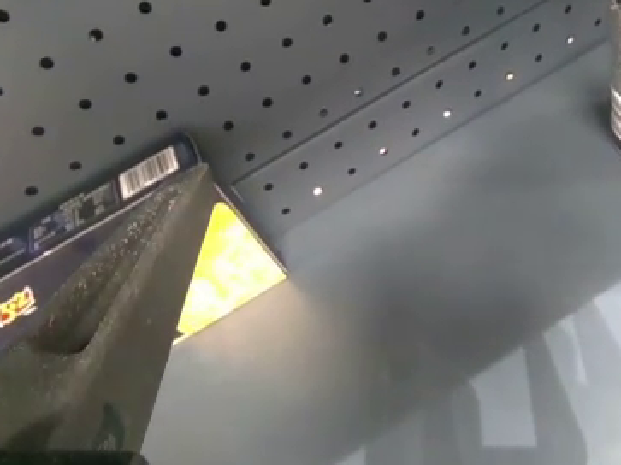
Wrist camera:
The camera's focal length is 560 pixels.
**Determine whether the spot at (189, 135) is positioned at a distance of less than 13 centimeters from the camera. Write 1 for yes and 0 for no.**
0

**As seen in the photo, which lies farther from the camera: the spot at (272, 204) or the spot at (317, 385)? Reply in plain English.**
The spot at (272, 204) is further away.

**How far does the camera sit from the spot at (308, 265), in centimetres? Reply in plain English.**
The camera is 35.6 centimeters from the spot at (308, 265).

